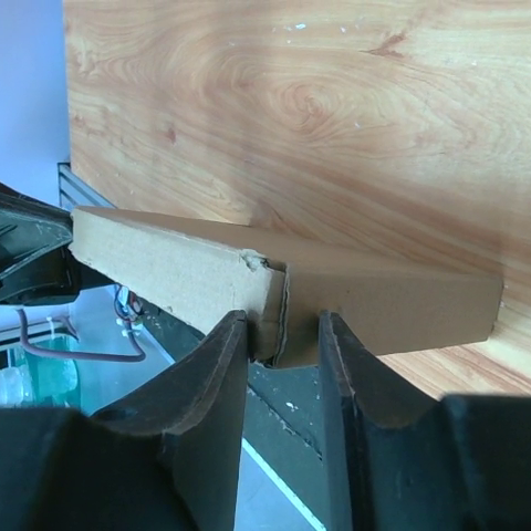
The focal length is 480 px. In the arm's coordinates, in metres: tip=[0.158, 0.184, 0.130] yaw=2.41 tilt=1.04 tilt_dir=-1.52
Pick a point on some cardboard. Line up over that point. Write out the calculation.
Cardboard: at (209, 268)
Where the gripper would land: (475, 262)
Error right in the image ≈ -0.026 m
Error up in the image ≈ 0.013 m
Image right, in the arm's axes = (cos(yaw), sin(yaw)) = (cos(2.41), sin(2.41)) = (-0.744, 0.668)
Image up, in the arm's axes = (-sin(yaw), cos(yaw)) = (-0.668, -0.744)
Move = error right × image right + error up × image up = -0.026 × (-0.744, 0.668) + 0.013 × (-0.668, -0.744) = (0.011, -0.027) m
Goal = tip + move = (0.158, 0.184) + (0.011, -0.027) = (0.169, 0.157) m
Length of the move = √(0.011² + (-0.027)²) = 0.029 m
Lined up to begin with (within 0.02 m)? 0.029 ≥ 0.02, so no
